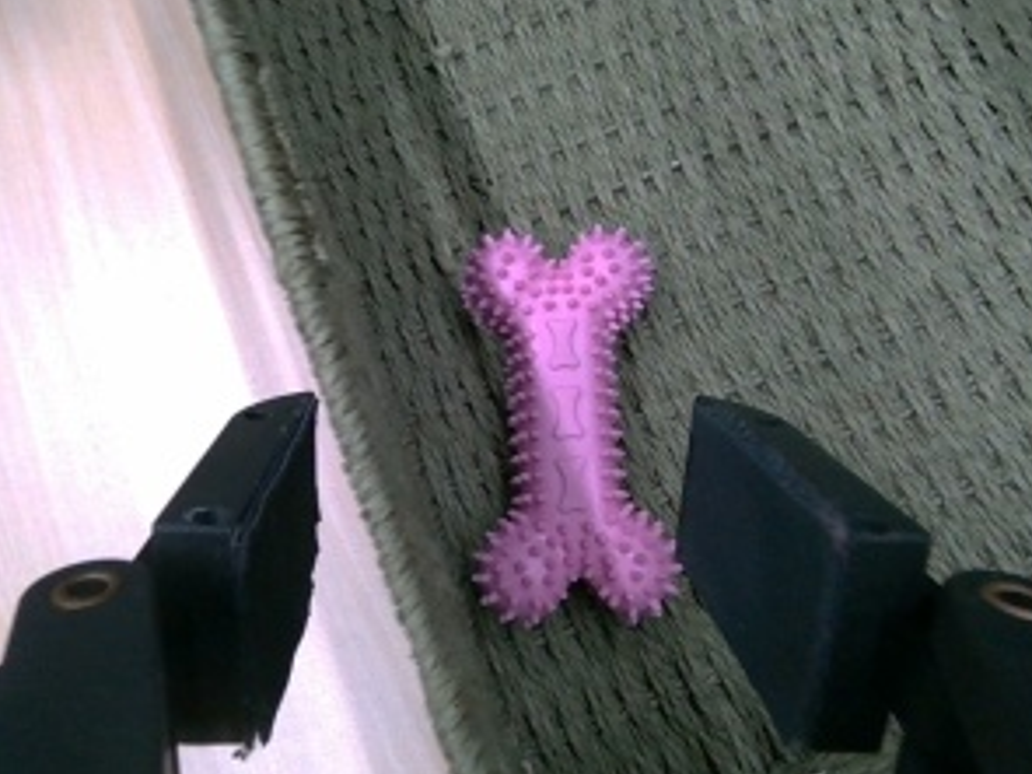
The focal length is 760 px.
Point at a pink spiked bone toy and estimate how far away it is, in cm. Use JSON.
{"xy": [568, 432], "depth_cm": 21.8}
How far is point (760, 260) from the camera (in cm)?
24.9
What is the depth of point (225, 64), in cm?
15.5
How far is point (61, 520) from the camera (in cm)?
26.8
